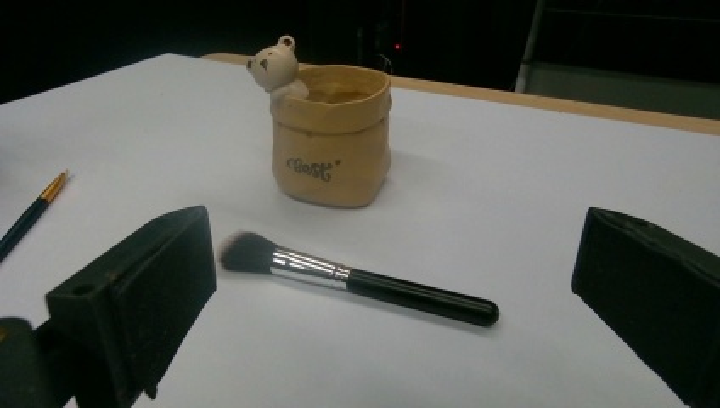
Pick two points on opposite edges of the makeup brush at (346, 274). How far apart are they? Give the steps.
Physical span ≈ 14.6 cm
Endpoints: (225, 248), (498, 308)
Span in the image = sqrt((498 - 225)^2 + (308 - 248)^2) = 280 px
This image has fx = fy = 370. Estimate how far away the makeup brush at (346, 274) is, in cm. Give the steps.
Depth = focal length * physical span / span in the image = 370 * 14.6 / 280 = 19.3 cm
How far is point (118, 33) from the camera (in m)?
1.089
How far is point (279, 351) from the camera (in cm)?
17.1
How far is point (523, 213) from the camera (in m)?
0.243
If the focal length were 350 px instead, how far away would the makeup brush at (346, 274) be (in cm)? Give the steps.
Depth = focal length * physical span / span in the image = 350 * 14.6 / 280 = 18.2 cm
